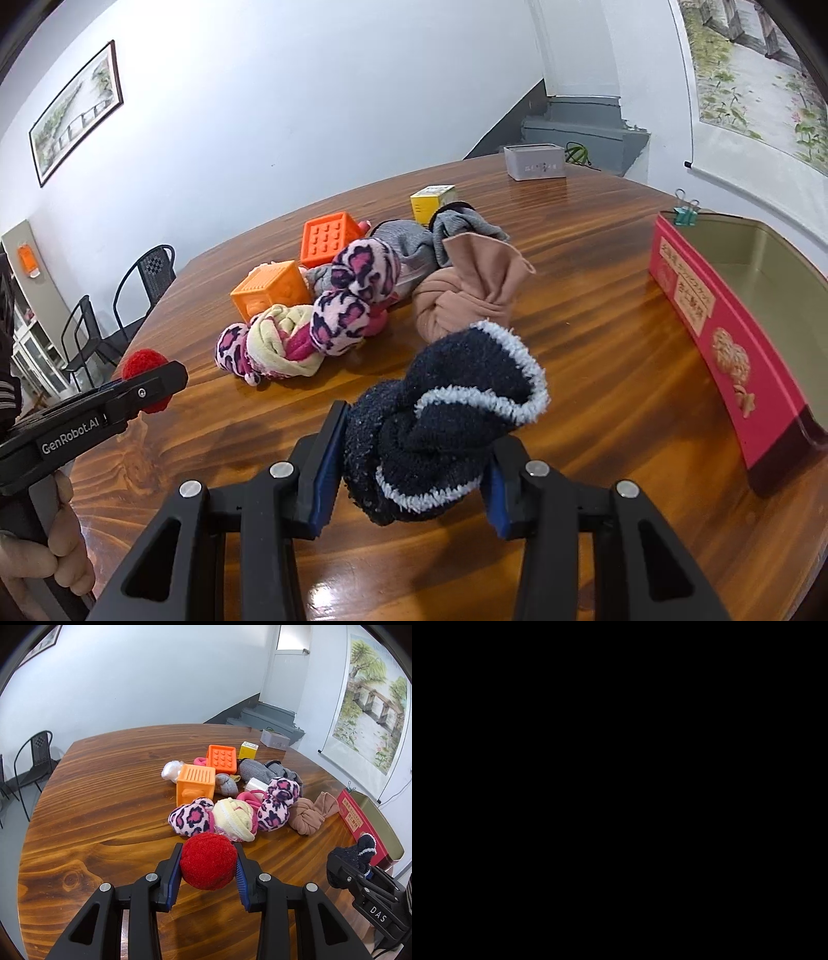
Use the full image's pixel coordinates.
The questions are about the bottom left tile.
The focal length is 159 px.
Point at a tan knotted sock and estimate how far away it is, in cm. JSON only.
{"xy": [307, 818], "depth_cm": 21.8}
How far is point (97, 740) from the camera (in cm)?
45.6
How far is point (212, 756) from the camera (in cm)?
28.6
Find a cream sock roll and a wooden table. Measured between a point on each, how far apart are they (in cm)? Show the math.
Cream sock roll: pixel (234, 820), depth ≈ 18.3 cm
Wooden table: pixel (108, 805), depth ≈ 23.1 cm
Offset in the image plane ≈ 20.0 cm
Depth offset = 23.1 - 18.3 = 4.8 cm
Total distance = √(offset in the image plane² + depth offset²) = √(20.0² + 4.8²) = 20.6 cm
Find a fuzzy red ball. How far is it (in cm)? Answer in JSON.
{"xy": [208, 861], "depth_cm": 9.1}
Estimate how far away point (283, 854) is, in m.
0.205
